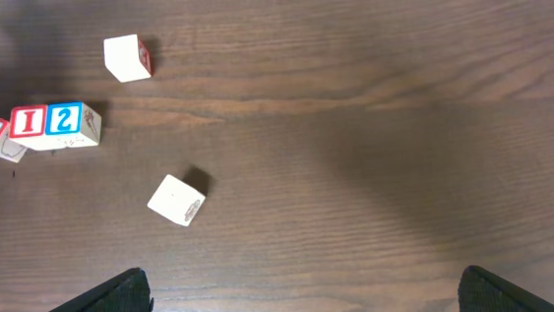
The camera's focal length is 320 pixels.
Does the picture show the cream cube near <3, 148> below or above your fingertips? Above
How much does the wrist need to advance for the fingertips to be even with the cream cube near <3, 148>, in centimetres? ~19.4 centimetres
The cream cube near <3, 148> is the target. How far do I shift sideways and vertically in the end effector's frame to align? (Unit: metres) Left: 0.265 metres, then down: 0.024 metres
